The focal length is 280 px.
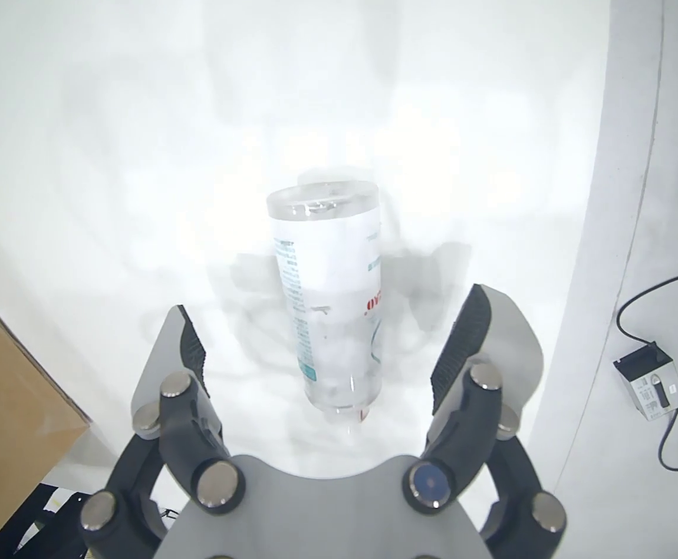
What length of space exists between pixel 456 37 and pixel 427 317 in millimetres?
110

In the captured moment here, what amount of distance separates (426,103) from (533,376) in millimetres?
92

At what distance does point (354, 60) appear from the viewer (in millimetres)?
91

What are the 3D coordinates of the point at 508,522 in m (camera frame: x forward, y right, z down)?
(0.061, 0.039, 0.056)

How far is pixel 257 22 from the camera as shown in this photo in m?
0.09

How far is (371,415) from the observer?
0.586 feet

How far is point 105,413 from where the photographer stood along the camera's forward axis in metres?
0.23

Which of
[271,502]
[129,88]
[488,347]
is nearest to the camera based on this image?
[271,502]

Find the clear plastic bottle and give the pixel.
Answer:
(325, 262)

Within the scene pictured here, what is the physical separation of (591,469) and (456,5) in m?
1.74

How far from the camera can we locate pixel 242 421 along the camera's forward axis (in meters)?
0.20

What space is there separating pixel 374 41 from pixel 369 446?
22.4cm

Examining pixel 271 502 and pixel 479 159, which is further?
pixel 479 159

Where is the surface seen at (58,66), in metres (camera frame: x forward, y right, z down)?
(0.102, -0.116, -0.087)

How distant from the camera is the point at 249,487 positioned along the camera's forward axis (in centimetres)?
5.7

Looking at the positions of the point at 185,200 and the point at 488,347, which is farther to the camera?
the point at 185,200

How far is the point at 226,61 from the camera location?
0.314ft

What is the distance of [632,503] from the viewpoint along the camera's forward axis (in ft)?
3.96
